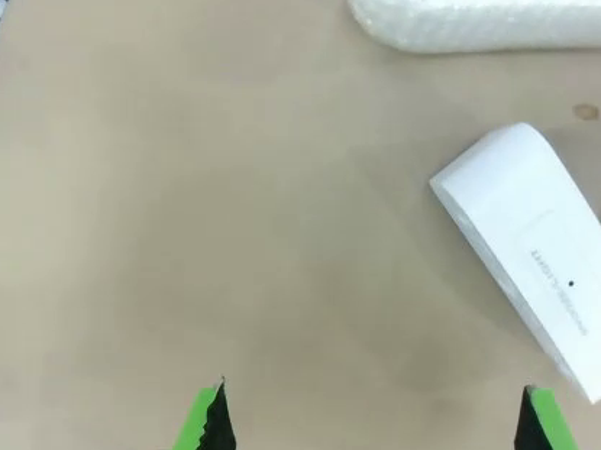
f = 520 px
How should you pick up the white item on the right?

Line up your fingers with its two long sides and close them gently, so you don't dent or scuff it.

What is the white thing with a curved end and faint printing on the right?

It looks like a small white box or case with a rounded end and faint grey lettering, but I can't tell exactly what it is.

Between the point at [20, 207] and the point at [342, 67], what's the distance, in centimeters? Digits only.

20.9

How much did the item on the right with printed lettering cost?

I can't tell from a photo.

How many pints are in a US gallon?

Eight pints.

